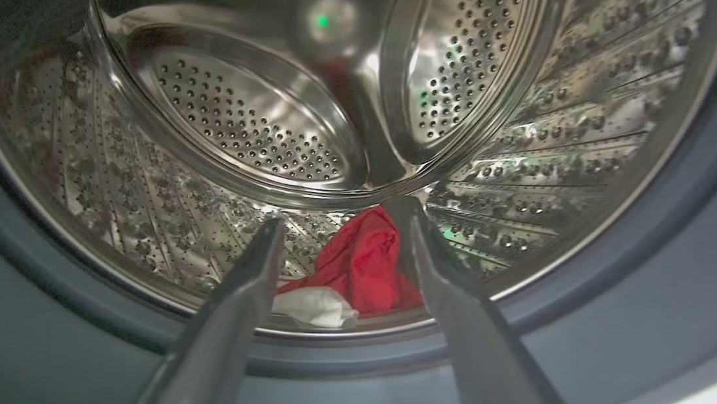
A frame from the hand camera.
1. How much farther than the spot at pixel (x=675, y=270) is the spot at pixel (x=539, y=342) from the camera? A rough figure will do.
42 millimeters
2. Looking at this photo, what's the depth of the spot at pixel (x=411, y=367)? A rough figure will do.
224 millimeters
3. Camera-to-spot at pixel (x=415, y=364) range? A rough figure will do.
226 millimeters
